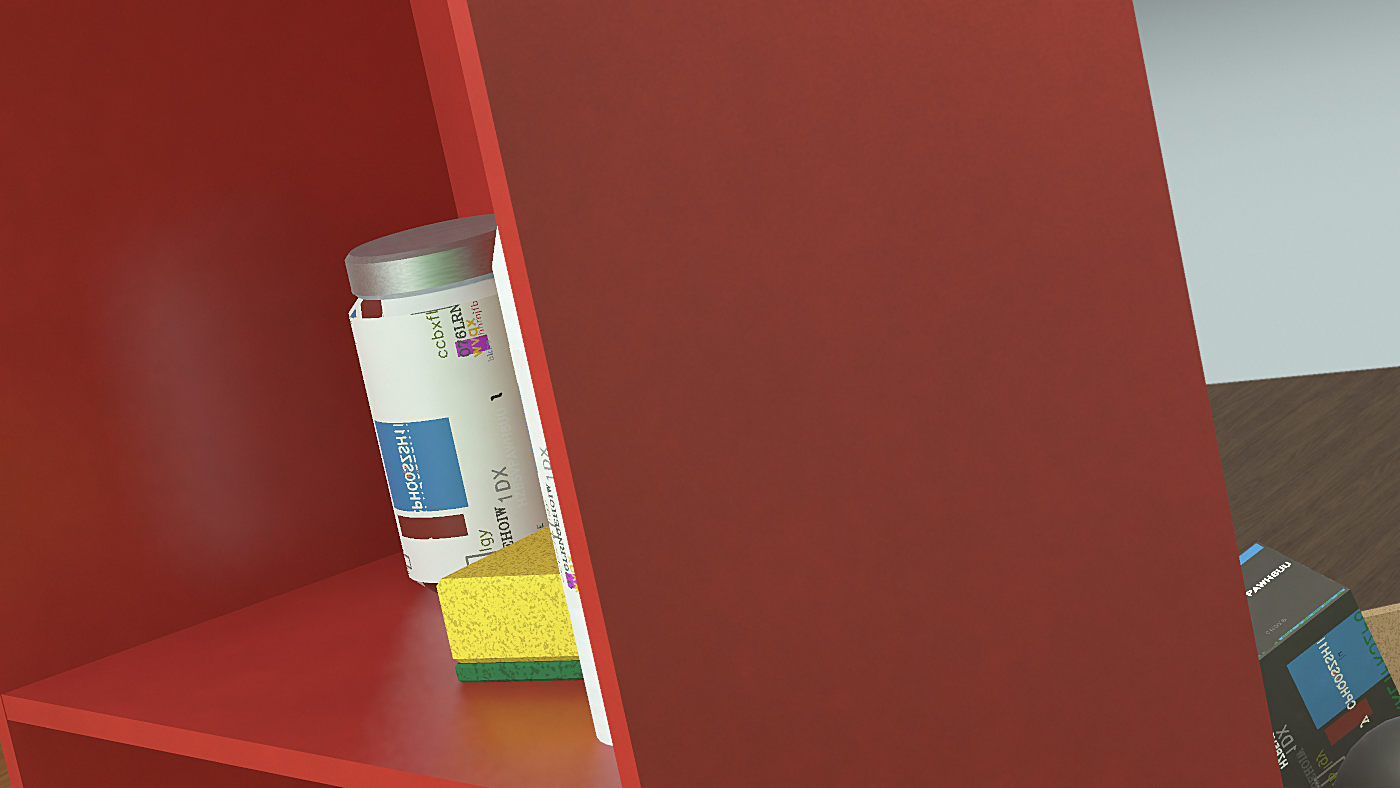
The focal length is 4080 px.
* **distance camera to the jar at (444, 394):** 4.4 feet.
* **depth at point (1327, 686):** 5.3 feet.
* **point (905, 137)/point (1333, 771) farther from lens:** Point (1333, 771).
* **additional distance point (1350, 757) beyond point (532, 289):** 1.6 feet.
